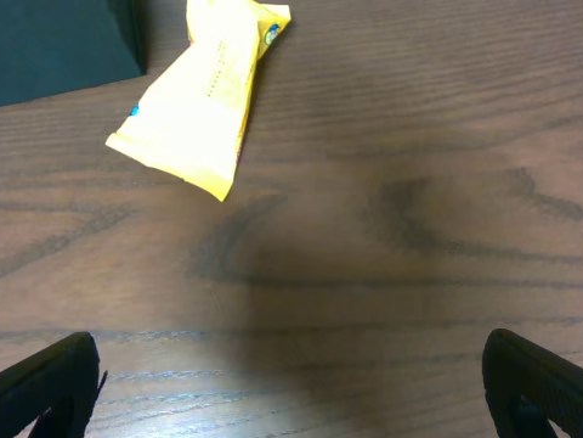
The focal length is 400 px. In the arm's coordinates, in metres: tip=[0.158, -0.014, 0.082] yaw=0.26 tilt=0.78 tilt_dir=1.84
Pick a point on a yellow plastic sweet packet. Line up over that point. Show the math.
Yellow plastic sweet packet: pixel (181, 133)
Where the gripper would land: (285, 363)
Gap right in the picture ≈ -0.054 m
Gap up in the picture ≈ 0.111 m
Picture right, in the arm's axes = (cos(yaw), sin(yaw)) = (cos(0.26), sin(0.26)) = (0.966, 0.257)
Picture up, in the arm's axes = (-sin(yaw), cos(yaw)) = (-0.257, 0.966)
Move = gap right × picture right + gap up × picture up = -0.054 × (0.966, 0.257) + 0.111 × (-0.257, 0.966) = (-0.081, 0.093) m
Goal = tip + move = (0.158, -0.014) + (-0.081, 0.093) = (0.077, 0.079) m
Length of the move = √((-0.081)² + 0.093²) = 0.123 m
Lined up before the move (within 0.02 m)? 0.123 ≥ 0.02, so no
